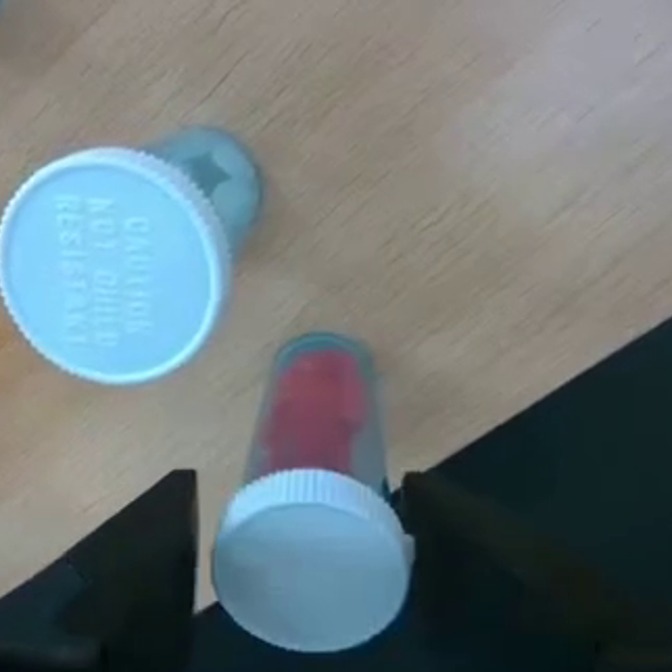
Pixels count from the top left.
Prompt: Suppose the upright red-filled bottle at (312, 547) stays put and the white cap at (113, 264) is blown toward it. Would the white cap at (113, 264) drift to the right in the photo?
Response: Yes

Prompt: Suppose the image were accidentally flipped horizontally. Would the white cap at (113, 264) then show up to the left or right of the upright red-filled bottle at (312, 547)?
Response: Right

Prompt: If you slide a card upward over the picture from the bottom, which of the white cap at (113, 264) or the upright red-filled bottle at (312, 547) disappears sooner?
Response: The upright red-filled bottle

